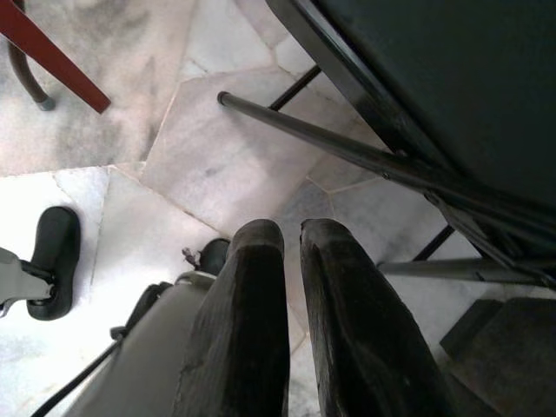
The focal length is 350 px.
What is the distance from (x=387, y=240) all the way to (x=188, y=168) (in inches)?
15.73

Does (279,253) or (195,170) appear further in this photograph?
(195,170)

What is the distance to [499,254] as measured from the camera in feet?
0.873

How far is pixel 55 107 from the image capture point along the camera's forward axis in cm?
61.5

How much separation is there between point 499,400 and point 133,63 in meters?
0.792

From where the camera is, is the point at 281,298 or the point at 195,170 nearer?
the point at 281,298

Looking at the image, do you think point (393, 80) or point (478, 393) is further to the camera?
point (478, 393)

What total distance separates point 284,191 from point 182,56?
1.015ft

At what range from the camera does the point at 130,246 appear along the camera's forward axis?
632mm

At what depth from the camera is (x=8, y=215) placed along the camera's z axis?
61.3 cm

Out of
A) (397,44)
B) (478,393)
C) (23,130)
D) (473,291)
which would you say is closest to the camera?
(397,44)

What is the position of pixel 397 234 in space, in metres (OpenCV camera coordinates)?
(0.232, 0.056, 0.683)

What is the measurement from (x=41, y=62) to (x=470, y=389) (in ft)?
2.263

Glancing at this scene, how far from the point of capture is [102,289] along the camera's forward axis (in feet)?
2.063

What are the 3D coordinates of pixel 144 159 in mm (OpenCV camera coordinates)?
(-240, -83, 631)

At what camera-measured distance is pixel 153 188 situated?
63.4 centimetres

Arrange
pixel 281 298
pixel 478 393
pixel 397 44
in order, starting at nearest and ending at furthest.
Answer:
pixel 281 298 → pixel 397 44 → pixel 478 393

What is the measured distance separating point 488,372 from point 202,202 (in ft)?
1.793

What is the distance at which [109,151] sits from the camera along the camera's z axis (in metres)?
0.625

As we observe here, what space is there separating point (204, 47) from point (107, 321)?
52.8cm

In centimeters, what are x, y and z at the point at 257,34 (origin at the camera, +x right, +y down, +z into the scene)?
(-3.8, -31.8, 64.9)

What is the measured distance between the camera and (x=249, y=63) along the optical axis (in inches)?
25.49

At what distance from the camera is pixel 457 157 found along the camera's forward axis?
0.252 m
